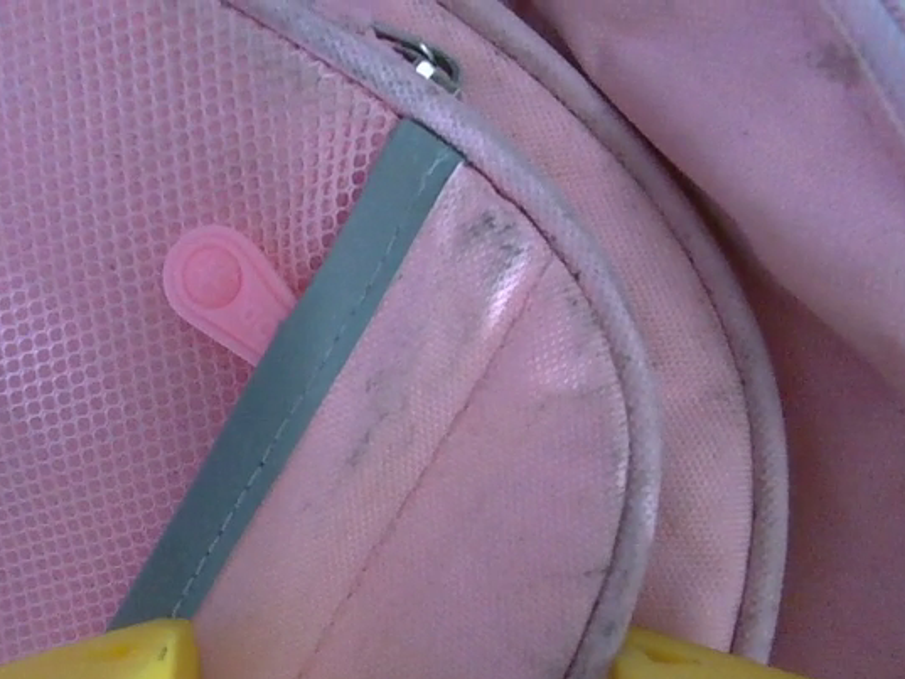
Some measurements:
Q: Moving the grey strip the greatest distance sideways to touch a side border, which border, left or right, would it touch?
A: right
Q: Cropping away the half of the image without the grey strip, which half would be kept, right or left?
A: left
